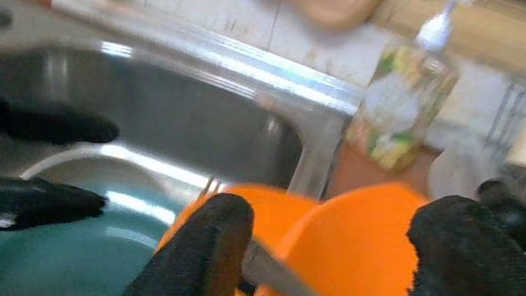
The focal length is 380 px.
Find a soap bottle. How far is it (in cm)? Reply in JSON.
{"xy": [414, 78], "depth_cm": 37.8}
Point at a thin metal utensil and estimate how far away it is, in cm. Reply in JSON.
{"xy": [268, 269], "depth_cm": 15.7}
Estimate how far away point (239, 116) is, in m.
0.479
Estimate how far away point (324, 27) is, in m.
0.494
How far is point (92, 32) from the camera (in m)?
0.500
